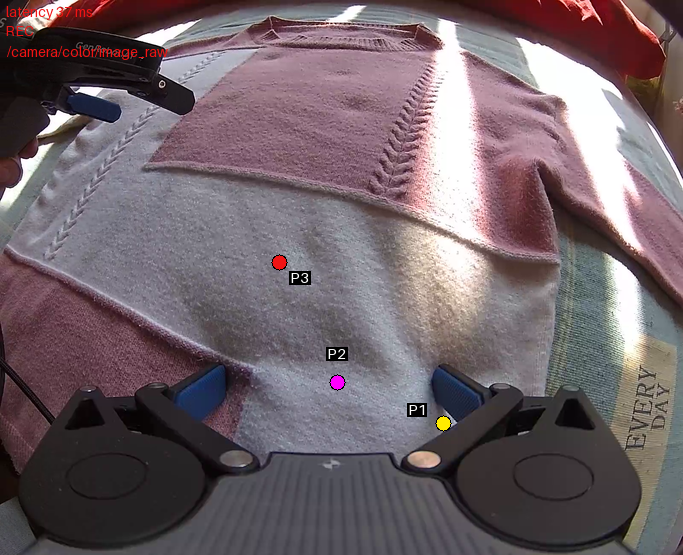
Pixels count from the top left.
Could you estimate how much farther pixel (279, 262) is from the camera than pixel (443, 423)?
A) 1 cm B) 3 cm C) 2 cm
B

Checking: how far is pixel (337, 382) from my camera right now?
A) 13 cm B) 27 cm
A

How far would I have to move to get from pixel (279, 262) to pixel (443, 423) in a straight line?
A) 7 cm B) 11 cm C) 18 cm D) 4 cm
B

